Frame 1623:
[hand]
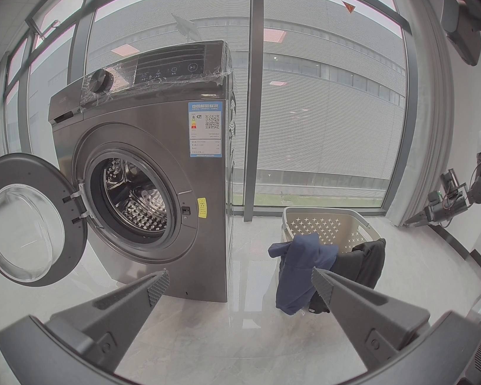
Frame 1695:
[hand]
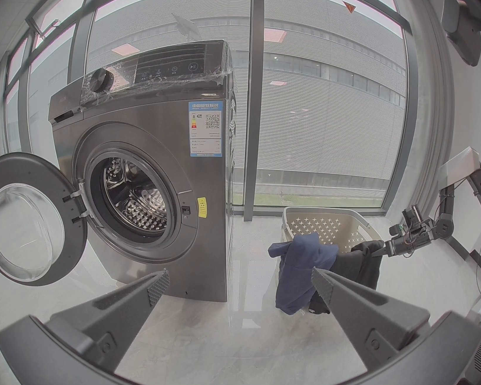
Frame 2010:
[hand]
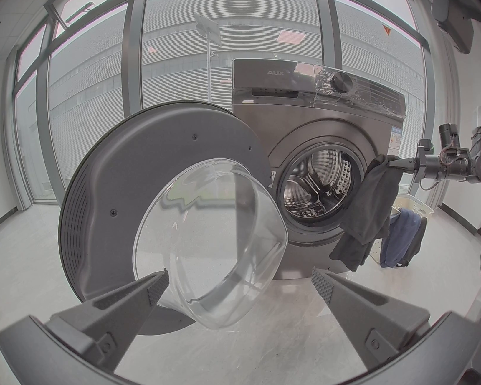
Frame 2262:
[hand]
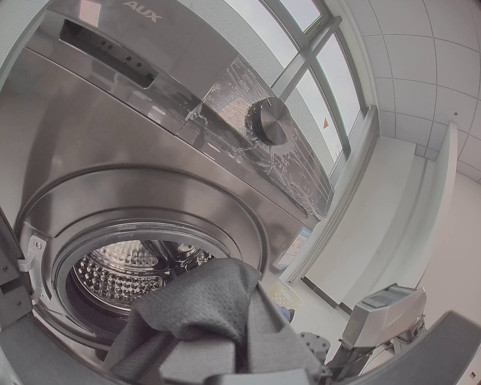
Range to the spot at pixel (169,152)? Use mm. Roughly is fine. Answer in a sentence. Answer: From the viewpoint of this photo, the spot at pixel (169,152) is 138 millimetres away.
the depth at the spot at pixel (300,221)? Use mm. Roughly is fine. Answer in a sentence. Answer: The image puts the spot at pixel (300,221) at a depth of 308 millimetres.
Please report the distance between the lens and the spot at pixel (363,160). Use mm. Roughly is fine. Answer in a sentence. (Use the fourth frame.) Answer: The spot at pixel (363,160) lies at roughly 1815 millimetres from the camera.
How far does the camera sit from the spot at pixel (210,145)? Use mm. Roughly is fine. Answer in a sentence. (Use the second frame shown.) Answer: The estimated depth of the spot at pixel (210,145) from the camera is 296 millimetres.
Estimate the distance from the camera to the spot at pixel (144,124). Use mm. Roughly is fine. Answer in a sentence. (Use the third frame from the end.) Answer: The image puts the spot at pixel (144,124) at a depth of 275 millimetres.
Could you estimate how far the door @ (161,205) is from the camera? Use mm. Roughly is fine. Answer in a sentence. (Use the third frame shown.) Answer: The camera sees the door @ (161,205) at a depth of 165 millimetres.
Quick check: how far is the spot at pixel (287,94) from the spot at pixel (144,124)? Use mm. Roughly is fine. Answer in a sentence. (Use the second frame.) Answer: Going straight from the spot at pixel (287,94) to the spot at pixel (144,124) covers 981 millimetres.
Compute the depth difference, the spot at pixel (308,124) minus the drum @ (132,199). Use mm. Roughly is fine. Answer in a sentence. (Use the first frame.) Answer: Depth-wise, the spot at pixel (308,124) exceeds the drum @ (132,199) by 330 millimetres.
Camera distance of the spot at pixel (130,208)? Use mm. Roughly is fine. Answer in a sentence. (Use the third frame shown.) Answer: The camera depth at the spot at pixel (130,208) is 140 millimetres.
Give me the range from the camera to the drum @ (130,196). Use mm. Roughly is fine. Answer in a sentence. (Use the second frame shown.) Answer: The range from the camera to the drum @ (130,196) is 670 millimetres.
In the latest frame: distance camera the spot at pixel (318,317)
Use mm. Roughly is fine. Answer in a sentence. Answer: The spot at pixel (318,317) lies at roughly 1268 millimetres from the camera.
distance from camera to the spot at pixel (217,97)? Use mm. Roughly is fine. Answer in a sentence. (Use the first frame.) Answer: Seen from the camera, the spot at pixel (217,97) lies at a depth of 258 millimetres.
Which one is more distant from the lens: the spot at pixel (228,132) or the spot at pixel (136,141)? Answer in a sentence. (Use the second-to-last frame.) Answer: Of the pair the spot at pixel (228,132) and the spot at pixel (136,141), the one farther out is the spot at pixel (228,132).
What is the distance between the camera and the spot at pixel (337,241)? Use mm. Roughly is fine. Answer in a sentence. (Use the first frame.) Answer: In camera coordinates, the spot at pixel (337,241) has a depth of 680 millimetres.
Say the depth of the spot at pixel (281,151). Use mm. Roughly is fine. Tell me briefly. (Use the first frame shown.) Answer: The depth of the spot at pixel (281,151) is 1087 millimetres.
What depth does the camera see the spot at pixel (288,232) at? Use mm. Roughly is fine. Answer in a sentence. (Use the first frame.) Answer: The camera is separated from the spot at pixel (288,232) by 495 millimetres.
